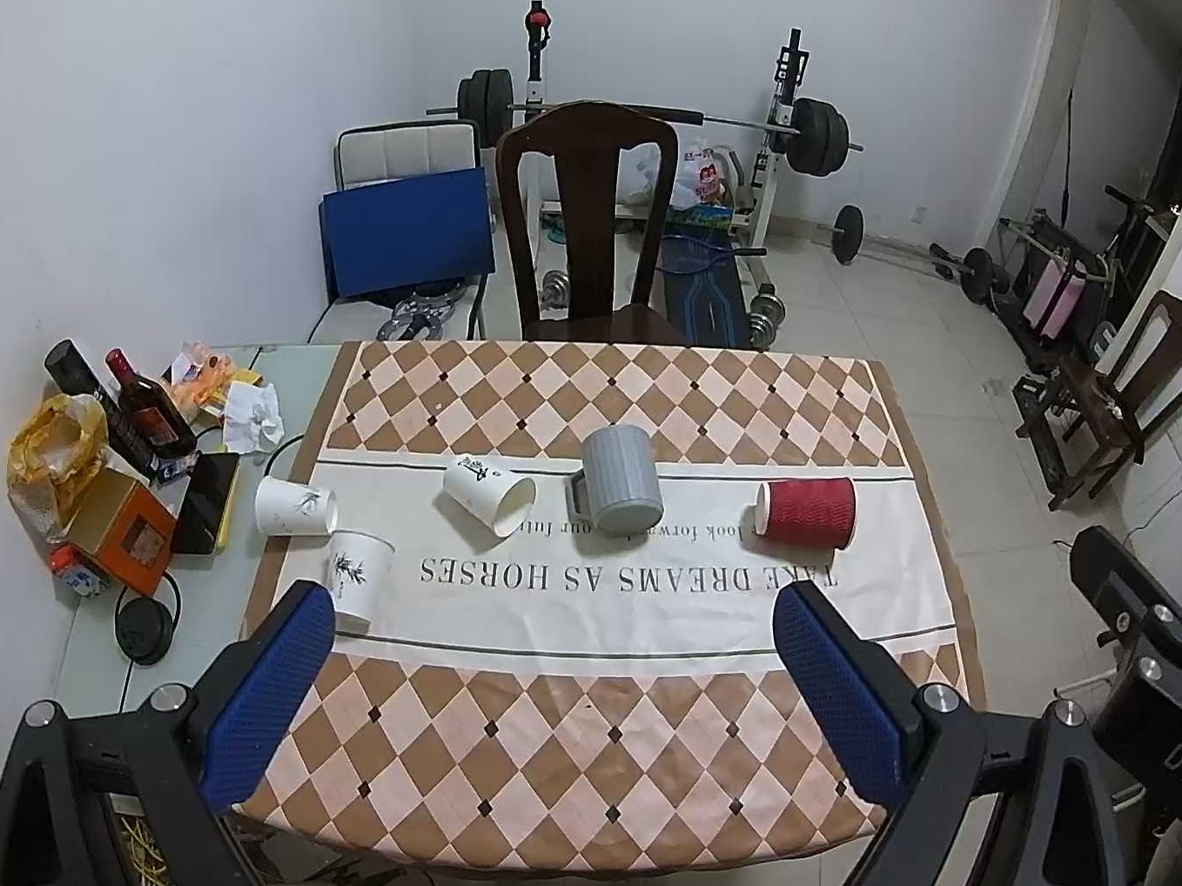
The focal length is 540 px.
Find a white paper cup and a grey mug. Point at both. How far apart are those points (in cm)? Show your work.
White paper cup: pixel (487, 493), depth ≈ 56.6 cm
Grey mug: pixel (621, 479), depth ≈ 56.6 cm
Offset across the image ≈ 14.4 cm
Depth offset = 56.6 - 56.6 = 0.0 cm
Straight-line distance = √(offset across the image² + depth offset²) = √(14.4² + 0.0²) = 14.4 cm
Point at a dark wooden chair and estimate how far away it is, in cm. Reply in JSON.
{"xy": [591, 220], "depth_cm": 118.2}
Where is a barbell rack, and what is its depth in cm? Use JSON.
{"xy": [791, 130], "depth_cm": 170.5}
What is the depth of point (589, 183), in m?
1.126
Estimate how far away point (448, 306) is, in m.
1.343
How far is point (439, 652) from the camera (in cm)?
51.5
